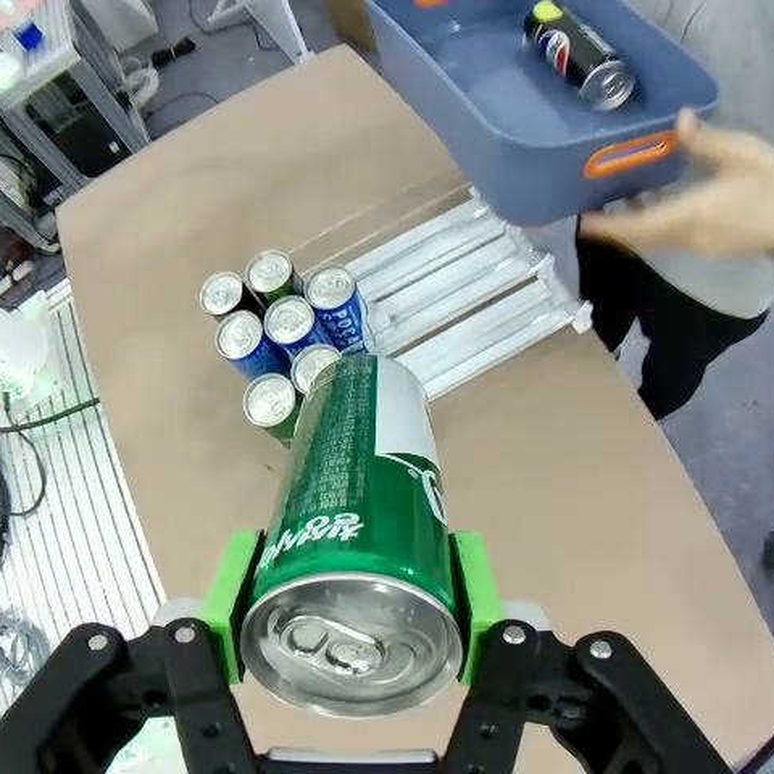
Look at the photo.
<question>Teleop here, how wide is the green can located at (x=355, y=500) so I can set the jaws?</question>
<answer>44 mm</answer>
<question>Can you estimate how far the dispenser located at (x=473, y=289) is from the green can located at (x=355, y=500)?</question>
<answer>593 mm</answer>
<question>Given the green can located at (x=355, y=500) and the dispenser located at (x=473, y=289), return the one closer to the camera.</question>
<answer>The green can</answer>
